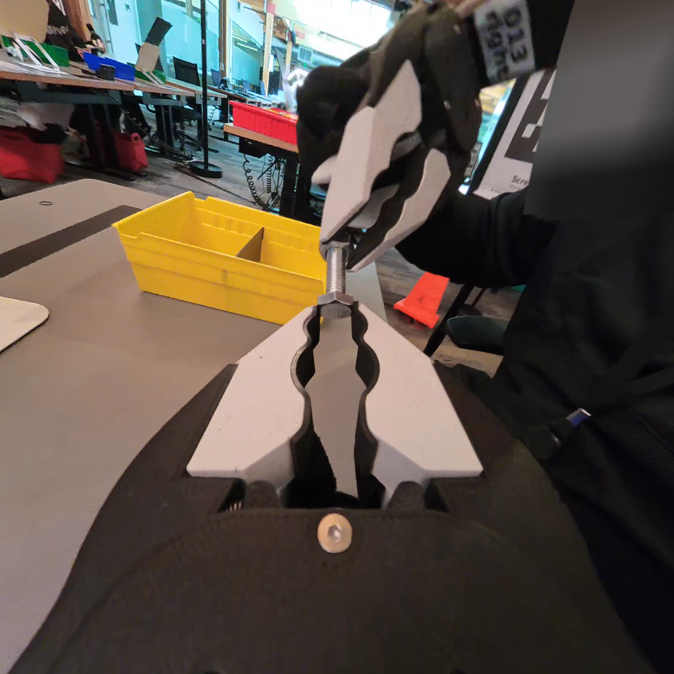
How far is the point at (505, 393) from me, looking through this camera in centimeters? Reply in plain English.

That's 32.4 cm.

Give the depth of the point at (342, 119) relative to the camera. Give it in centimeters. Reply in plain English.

I'd say 16.2 cm.

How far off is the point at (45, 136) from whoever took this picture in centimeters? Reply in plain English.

Around 216.2 cm.

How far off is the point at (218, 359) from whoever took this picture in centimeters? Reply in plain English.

The point at (218, 359) sits about 37.2 cm away.

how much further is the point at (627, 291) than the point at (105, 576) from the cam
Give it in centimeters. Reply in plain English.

19.7 cm, approximately.

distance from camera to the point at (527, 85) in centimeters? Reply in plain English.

Depth: 52.2 cm.

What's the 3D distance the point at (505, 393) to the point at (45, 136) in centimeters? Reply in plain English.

~343.5 cm

